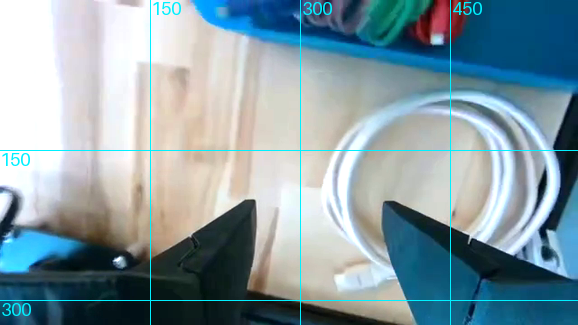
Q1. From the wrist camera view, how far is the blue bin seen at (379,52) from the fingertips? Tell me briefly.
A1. Straight-line range from the fingertips to the blue bin seen at (379,52): 149 millimeters.

